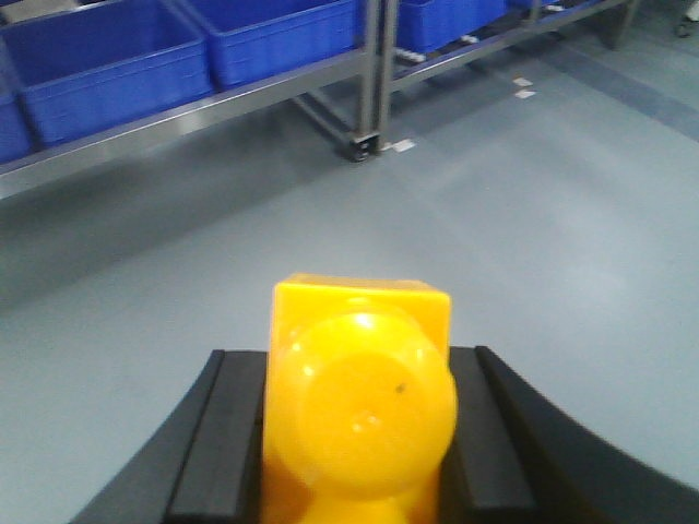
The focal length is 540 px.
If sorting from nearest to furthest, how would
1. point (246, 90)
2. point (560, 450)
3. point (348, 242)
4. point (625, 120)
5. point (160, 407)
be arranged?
point (560, 450)
point (160, 407)
point (246, 90)
point (348, 242)
point (625, 120)

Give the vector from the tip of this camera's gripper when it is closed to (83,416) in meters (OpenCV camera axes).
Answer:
(-0.583, 0.350, 1.084)

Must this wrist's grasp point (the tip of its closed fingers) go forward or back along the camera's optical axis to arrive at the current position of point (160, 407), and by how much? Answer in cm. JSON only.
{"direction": "forward", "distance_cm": 109.8}

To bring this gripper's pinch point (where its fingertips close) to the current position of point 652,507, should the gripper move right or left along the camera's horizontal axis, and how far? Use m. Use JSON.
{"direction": "right", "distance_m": 0.038}

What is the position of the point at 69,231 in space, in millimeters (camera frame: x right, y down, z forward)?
(-822, -37, 1609)

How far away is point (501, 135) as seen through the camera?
196.9 centimetres

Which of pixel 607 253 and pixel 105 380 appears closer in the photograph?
pixel 105 380

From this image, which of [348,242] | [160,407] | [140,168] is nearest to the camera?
[160,407]

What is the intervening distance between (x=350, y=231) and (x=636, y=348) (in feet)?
2.66

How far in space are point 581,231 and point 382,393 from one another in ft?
5.54

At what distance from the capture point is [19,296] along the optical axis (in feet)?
4.72

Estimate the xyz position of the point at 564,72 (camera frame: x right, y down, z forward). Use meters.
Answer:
(0.906, -0.723, 2.287)

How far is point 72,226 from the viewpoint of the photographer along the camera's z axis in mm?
1624

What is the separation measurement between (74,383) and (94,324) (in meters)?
0.17

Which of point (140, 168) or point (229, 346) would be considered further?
point (140, 168)

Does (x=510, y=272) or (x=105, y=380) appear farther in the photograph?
(x=510, y=272)

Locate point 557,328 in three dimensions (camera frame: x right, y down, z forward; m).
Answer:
(0.530, 0.212, 1.378)

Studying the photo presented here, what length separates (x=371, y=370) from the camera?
85mm

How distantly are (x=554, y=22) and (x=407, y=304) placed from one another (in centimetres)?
223.8

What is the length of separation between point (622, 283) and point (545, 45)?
1409 millimetres

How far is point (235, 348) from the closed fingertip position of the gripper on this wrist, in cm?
125.9

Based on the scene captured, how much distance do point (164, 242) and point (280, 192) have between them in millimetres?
390

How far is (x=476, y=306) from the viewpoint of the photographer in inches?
56.13

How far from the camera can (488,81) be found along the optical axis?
224.1 cm

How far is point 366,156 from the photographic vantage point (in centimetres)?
186.1

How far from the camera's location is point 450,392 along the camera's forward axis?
9.2 centimetres

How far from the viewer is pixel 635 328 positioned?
1380mm
